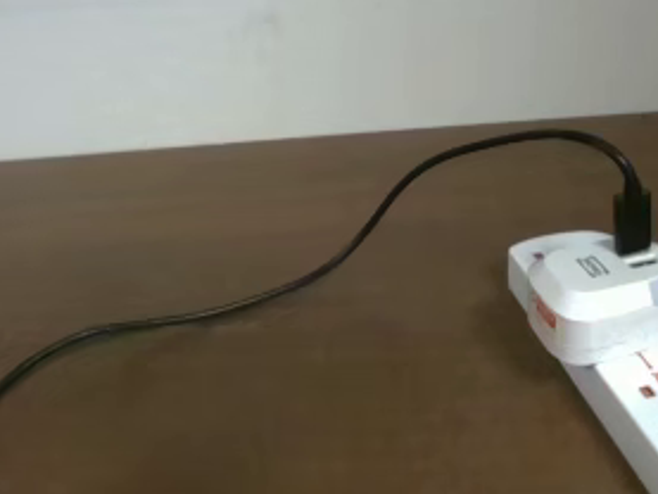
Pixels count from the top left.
> Which of pixel (131,395) or the charger located at (587,279) is the shorter distance from the camera?
The charger located at (587,279) is the nearer one.
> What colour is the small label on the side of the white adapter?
Reddish-orange.
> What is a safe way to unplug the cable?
Grip its connector, don't yank the cord.
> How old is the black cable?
The photo can't show how old the cable is.
